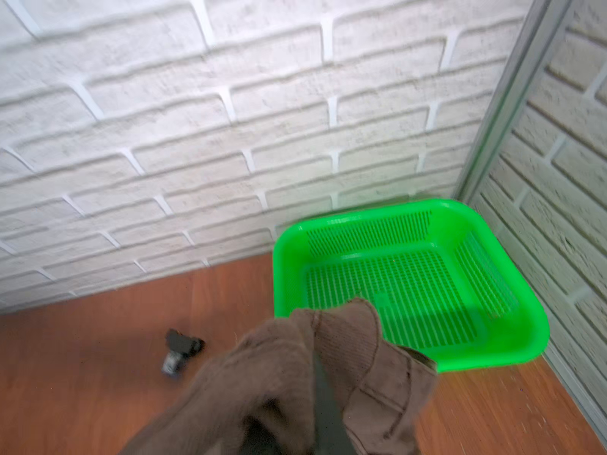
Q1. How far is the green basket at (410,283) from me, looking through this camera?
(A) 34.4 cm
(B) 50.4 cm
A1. B

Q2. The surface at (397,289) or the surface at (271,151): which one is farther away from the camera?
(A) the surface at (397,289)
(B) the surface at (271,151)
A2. A

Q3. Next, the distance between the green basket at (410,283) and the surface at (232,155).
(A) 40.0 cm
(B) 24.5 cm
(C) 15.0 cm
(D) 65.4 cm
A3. A

